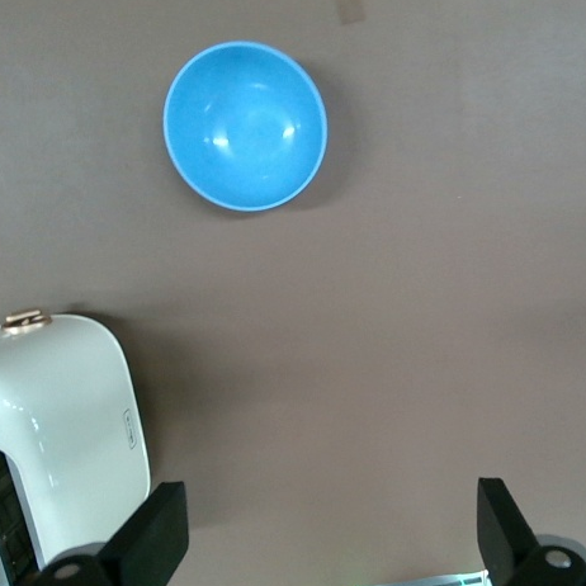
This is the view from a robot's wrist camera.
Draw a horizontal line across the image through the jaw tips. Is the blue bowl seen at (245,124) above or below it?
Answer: above
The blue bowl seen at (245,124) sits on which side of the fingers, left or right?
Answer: left
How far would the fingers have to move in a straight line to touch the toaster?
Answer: 28.9 centimetres
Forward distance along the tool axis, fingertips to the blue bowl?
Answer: 29.9 centimetres
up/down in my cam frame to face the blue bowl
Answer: up
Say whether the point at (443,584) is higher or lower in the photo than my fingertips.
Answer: lower
